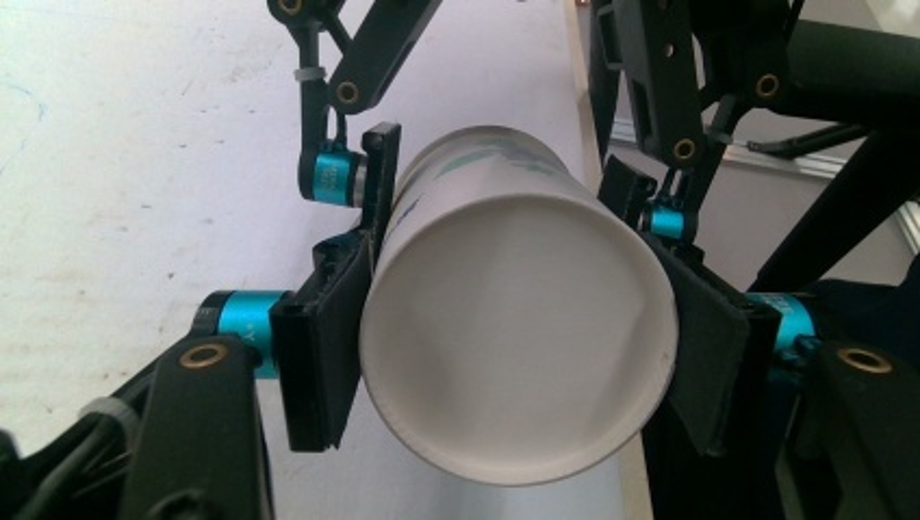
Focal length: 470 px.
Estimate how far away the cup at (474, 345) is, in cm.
8.1
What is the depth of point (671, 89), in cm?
11.3
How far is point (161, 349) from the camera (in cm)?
19.4
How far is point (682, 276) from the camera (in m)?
0.085
